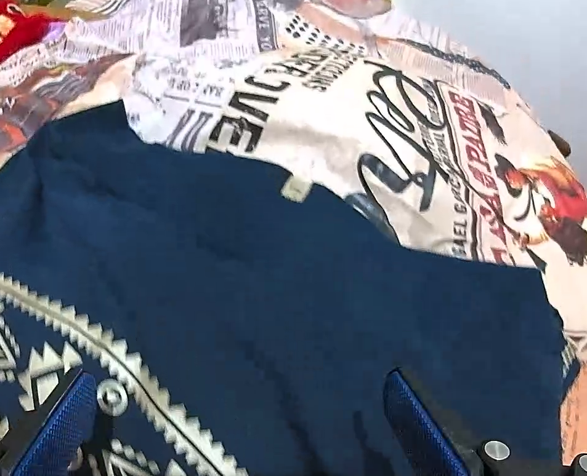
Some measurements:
- Depth ordering question: pixel (155, 414) in front of pixel (379, 54) relative to the camera? Answer in JSON.
- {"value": true}
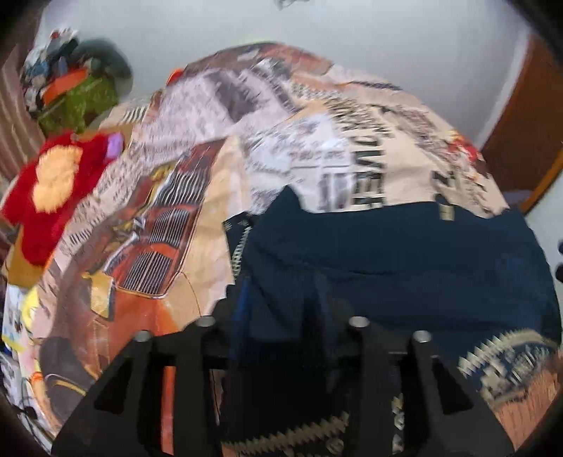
- Depth ordering question: pixel (351, 335) in front of pixel (203, 111) relative to the camera? Answer in JSON.
- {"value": true}
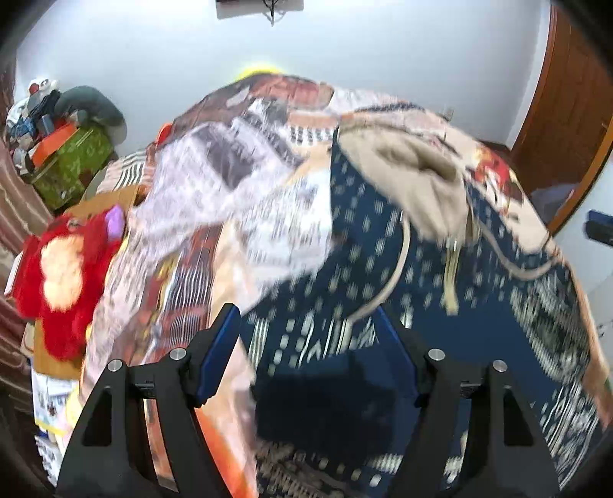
- Depth ordering question: pixel (366, 71) in front of pixel (391, 111) relative to the camera? Answer in JSON.
- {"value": false}
